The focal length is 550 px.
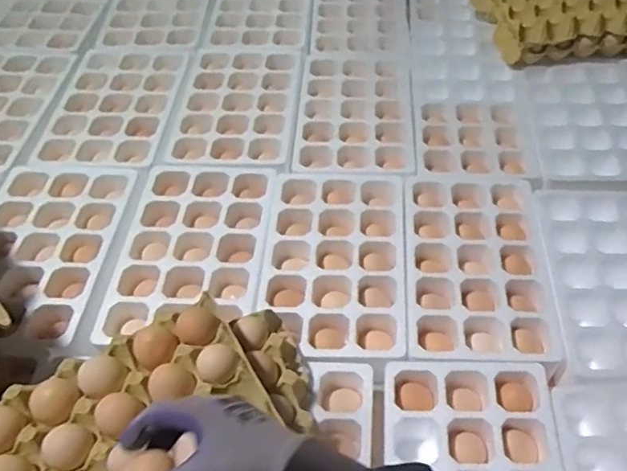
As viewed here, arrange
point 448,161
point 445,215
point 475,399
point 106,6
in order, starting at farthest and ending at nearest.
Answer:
point 106,6 > point 448,161 > point 445,215 > point 475,399

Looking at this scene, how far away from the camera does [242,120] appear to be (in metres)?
0.943

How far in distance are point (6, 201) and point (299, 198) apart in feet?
1.406

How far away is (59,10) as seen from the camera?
4.065 ft

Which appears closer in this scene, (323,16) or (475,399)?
(475,399)

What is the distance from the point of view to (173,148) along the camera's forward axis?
0.916 m

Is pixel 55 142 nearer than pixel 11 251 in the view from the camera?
No

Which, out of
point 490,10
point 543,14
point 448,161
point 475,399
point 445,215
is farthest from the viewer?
point 490,10

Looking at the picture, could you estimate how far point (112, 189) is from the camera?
87.0 cm

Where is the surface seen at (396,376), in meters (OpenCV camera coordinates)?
(0.097, 0.162, 0.612)

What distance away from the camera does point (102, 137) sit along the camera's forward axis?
37.25 inches

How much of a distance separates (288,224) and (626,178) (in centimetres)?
51.3

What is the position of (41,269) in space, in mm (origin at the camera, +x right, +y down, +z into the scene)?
(-353, 49, 772)

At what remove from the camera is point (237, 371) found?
528mm

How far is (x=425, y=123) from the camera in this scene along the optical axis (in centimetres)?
91.2

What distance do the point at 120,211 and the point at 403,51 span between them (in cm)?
59.0

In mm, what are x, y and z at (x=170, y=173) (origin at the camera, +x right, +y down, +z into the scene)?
(-208, -89, 864)

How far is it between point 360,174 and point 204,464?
0.538 metres

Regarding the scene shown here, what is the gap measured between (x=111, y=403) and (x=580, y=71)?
0.938 metres

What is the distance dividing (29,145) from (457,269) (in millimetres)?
709

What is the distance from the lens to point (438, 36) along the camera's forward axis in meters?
1.092

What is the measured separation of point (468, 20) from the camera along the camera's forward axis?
3.674 ft
